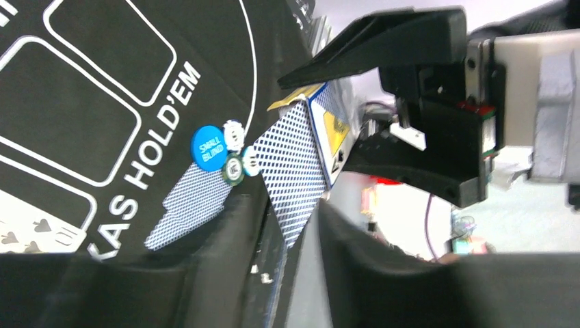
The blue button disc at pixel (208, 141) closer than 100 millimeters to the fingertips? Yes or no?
no
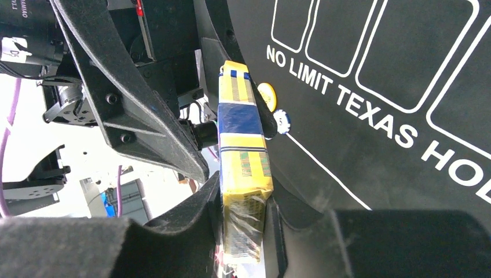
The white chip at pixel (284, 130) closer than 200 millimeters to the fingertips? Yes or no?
no
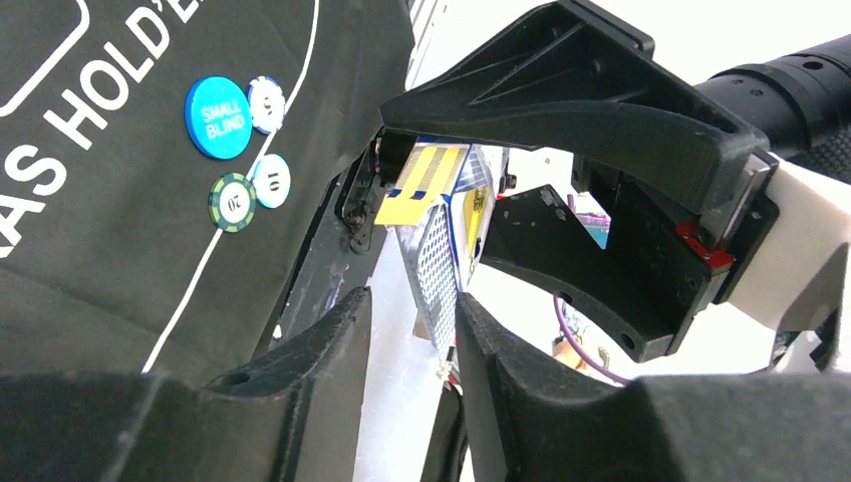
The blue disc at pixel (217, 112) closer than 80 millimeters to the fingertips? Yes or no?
no
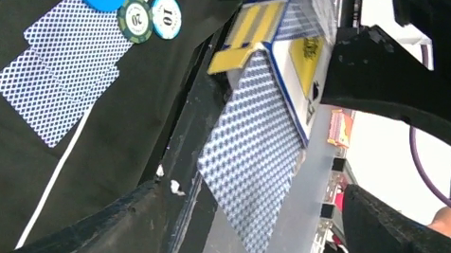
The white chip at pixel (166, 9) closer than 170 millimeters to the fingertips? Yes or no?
no
